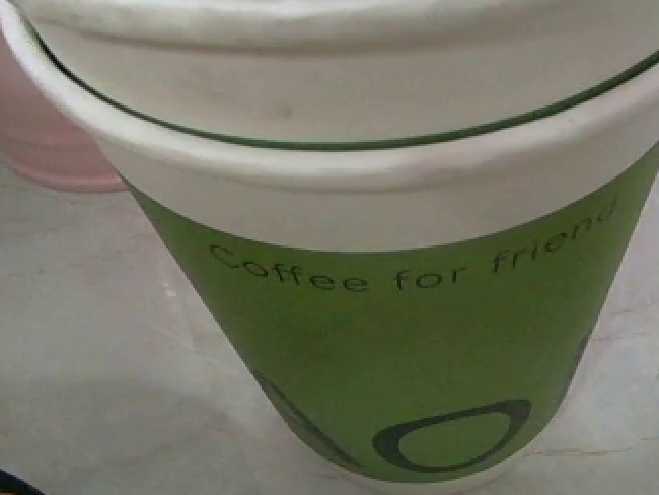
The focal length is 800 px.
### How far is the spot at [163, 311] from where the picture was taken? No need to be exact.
about 20 cm

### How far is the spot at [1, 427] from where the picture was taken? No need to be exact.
about 19 cm

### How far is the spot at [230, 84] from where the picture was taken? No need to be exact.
about 6 cm

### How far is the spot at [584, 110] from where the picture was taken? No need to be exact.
about 7 cm

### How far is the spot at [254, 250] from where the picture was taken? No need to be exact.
about 9 cm

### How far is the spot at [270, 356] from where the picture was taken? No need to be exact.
about 12 cm

